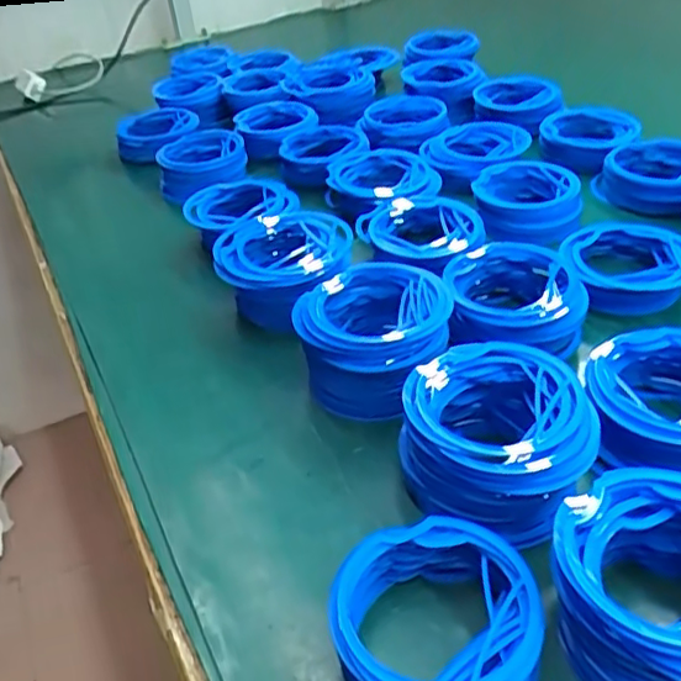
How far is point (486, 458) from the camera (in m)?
0.391
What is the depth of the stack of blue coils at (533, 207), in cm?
70.4
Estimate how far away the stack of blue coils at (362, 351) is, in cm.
50.7
